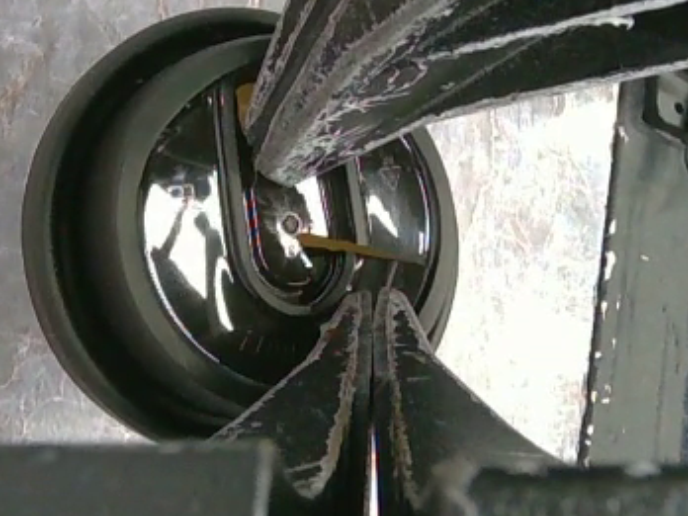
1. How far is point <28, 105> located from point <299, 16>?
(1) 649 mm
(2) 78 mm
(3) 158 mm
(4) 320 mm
3
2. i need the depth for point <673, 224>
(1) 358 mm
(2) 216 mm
1
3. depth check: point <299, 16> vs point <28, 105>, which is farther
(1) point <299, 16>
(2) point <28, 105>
2
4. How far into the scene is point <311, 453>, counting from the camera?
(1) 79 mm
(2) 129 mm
1
